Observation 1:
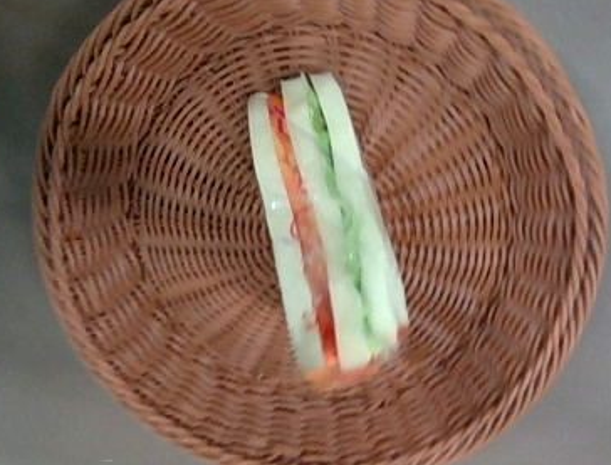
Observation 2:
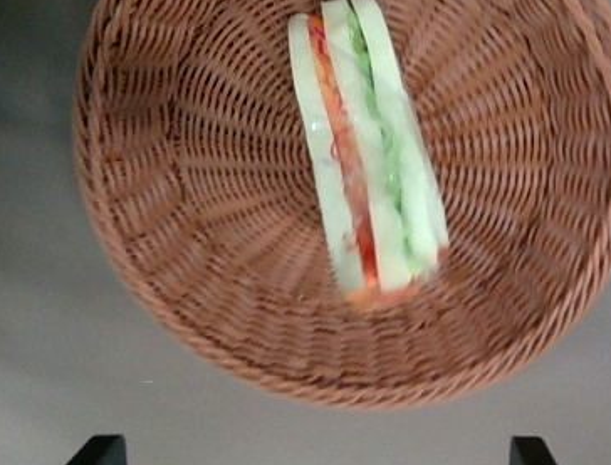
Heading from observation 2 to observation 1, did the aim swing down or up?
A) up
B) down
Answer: A) up
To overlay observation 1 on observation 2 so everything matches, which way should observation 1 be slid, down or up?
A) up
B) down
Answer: A) up
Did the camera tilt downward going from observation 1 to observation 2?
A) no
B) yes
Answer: B) yes
